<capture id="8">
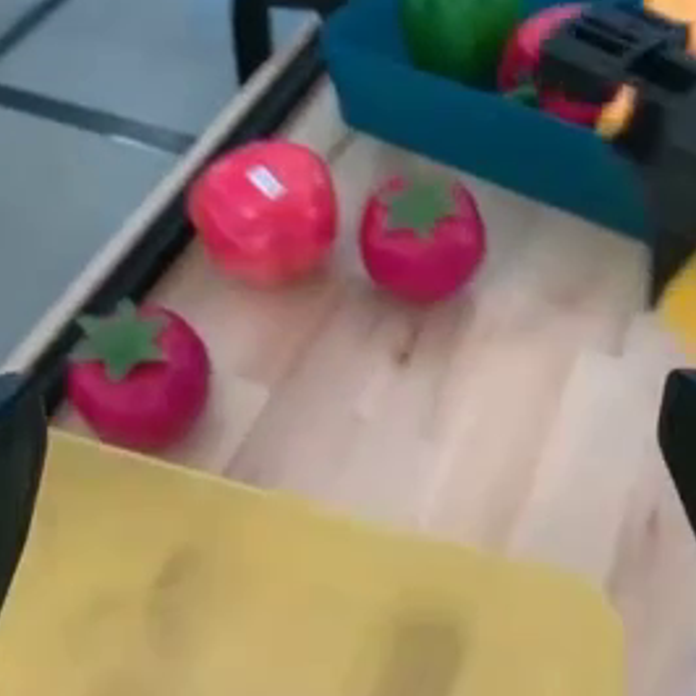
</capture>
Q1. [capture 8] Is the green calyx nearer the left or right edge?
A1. Left.

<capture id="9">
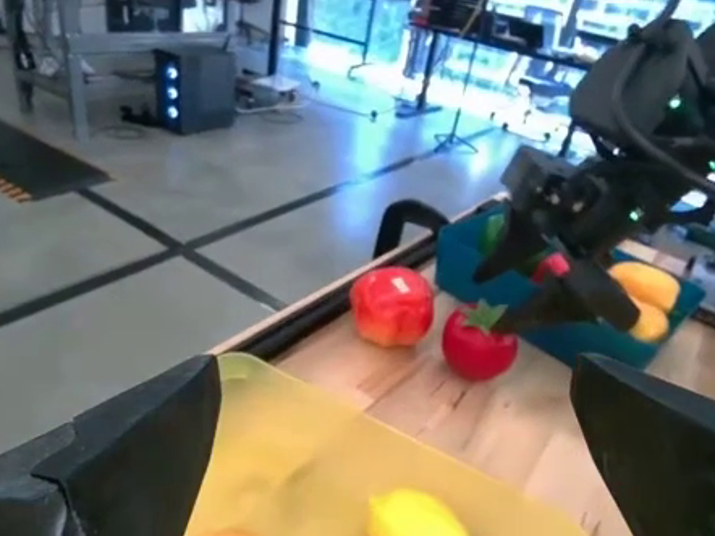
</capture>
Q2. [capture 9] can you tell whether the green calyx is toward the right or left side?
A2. Right.

